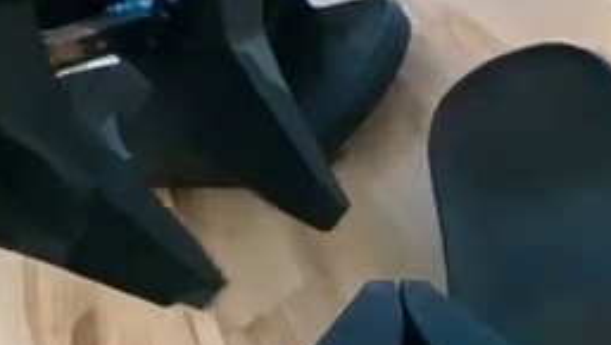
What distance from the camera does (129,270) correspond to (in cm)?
16.9

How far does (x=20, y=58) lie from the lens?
0.161 metres

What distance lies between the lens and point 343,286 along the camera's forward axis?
0.312 meters

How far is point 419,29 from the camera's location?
15.32 inches

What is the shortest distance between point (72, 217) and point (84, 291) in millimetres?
246

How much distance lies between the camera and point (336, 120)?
352 mm

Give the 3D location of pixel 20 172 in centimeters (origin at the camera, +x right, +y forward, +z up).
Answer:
(-6.0, 16.4, 0.0)

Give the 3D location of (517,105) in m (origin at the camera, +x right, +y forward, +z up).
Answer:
(0.076, 0.274, 0.024)

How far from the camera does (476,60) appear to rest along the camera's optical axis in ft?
1.158

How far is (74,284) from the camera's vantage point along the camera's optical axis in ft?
1.328

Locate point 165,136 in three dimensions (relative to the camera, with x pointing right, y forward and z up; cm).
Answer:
(-6.7, 37.6, 1.7)

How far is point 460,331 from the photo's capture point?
86 millimetres

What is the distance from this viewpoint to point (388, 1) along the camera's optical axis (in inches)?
14.72
